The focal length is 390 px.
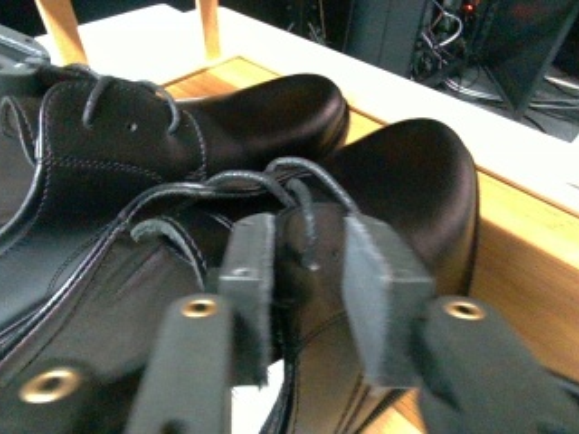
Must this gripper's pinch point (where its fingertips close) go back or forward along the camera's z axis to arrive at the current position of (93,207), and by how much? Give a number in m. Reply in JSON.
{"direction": "forward", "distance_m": 0.033}

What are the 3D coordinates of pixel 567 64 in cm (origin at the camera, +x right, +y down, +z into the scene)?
(140.4, -77.6, 206.0)

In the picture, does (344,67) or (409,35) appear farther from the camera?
(409,35)

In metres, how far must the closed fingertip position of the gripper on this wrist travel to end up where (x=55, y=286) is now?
0.087

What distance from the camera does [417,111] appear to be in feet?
1.158

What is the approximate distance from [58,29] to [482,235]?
33.7cm

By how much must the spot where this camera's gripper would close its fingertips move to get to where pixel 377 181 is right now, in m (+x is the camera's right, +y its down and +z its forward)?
(0.037, -0.025, 0.071)

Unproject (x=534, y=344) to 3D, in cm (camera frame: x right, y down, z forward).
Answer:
(12.3, 6.4, 20.4)

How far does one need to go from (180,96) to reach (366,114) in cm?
17.1

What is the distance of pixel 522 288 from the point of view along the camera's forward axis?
0.741 ft

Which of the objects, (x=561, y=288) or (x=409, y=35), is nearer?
(x=561, y=288)

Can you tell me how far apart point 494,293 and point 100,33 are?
1.625ft

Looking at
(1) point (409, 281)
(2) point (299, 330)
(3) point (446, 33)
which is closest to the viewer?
(1) point (409, 281)

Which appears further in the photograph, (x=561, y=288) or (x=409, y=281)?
(x=561, y=288)

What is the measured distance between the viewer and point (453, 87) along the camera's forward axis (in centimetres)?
187.4

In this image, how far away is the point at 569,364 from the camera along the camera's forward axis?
0.647 feet

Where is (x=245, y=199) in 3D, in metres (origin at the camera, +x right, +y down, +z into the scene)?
(-0.019, -0.007, 0.167)

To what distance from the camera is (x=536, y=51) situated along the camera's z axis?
61.22 inches

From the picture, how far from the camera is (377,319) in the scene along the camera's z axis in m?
0.077

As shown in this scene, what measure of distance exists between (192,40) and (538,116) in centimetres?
185.8

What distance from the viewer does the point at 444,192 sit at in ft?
0.616

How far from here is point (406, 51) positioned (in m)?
1.582

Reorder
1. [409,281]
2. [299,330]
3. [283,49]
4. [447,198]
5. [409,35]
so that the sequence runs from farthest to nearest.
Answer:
[409,35]
[283,49]
[447,198]
[299,330]
[409,281]

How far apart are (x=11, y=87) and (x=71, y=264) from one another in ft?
0.258

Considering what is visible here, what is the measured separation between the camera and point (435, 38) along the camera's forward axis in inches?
70.91

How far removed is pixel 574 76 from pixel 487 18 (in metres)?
0.590

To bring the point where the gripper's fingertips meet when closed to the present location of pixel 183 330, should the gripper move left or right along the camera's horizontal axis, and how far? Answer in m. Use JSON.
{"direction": "left", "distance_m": 0.020}
